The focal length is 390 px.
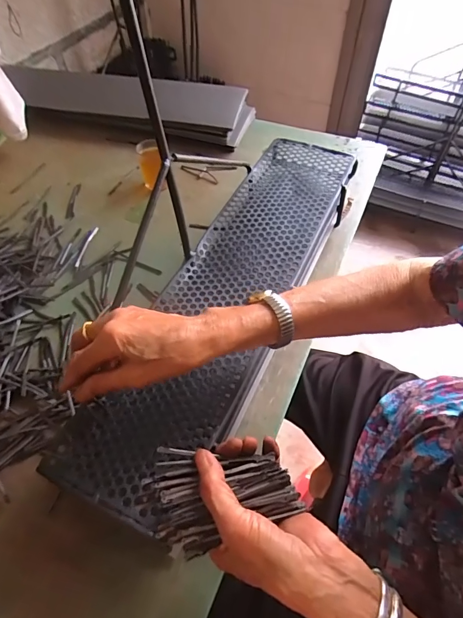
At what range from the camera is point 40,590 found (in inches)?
14.87

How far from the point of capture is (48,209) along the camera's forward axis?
2.384 ft

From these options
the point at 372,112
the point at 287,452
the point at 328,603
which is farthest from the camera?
the point at 372,112

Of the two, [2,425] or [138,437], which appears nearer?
[138,437]

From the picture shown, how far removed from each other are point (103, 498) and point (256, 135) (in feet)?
2.61

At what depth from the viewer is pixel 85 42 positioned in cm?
132.6

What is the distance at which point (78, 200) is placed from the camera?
74.2 cm

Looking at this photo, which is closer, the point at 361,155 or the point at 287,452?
the point at 361,155

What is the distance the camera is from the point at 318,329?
38.6 centimetres

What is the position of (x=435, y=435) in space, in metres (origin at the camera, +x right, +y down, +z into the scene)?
(0.202, 0.125, 0.383)

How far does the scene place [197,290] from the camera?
1.592 ft

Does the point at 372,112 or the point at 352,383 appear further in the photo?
the point at 372,112

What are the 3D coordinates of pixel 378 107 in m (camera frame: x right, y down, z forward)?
(0.584, -0.797, 1.535)

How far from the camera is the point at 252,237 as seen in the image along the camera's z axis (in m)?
0.53

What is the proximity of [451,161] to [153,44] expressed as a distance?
4.148ft

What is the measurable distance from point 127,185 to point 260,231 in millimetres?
350

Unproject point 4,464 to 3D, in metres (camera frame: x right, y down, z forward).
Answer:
(-0.259, 0.177, 0.441)

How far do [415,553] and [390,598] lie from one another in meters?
0.08

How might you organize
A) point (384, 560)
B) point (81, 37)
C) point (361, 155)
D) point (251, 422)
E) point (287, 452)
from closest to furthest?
point (384, 560) < point (251, 422) < point (361, 155) < point (287, 452) < point (81, 37)

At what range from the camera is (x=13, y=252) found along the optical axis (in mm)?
644

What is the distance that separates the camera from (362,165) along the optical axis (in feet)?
2.60

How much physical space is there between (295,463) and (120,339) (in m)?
0.84

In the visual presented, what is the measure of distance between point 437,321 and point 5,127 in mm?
846
